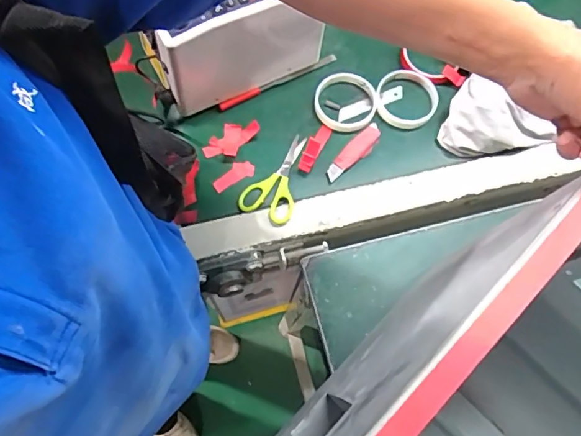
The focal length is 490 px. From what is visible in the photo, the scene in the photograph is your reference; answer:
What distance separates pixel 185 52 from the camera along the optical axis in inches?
22.62

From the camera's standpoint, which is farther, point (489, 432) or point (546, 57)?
point (489, 432)

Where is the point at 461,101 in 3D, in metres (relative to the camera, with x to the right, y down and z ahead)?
(0.223, -0.152, 0.634)

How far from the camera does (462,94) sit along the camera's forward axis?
636 millimetres

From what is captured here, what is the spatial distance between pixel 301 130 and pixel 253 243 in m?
0.171

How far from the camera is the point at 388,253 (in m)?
0.611

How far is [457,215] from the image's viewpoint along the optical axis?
0.639m

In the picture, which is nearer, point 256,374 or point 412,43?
point 412,43

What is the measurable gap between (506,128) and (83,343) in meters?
0.570

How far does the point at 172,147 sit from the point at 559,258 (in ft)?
1.384

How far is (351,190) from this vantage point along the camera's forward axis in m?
0.620

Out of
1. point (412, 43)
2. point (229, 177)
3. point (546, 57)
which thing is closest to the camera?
point (546, 57)

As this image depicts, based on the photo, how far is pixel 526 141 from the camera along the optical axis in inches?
25.47

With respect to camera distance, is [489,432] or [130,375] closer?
[130,375]

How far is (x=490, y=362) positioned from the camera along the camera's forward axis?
62.7cm

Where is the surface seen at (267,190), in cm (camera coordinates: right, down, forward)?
(-2.9, -3.4, 61.7)

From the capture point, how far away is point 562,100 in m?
0.285

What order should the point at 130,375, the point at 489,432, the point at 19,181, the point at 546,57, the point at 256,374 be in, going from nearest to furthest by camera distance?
the point at 19,181 < the point at 546,57 < the point at 130,375 < the point at 489,432 < the point at 256,374

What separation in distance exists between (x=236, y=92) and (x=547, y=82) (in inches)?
17.05

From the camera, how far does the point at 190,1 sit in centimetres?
31.8

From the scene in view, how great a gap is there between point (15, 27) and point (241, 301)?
24.82 inches

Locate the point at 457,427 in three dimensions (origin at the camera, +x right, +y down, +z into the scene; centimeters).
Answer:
(18.5, 23.2, 54.0)

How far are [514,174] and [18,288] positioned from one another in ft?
1.963
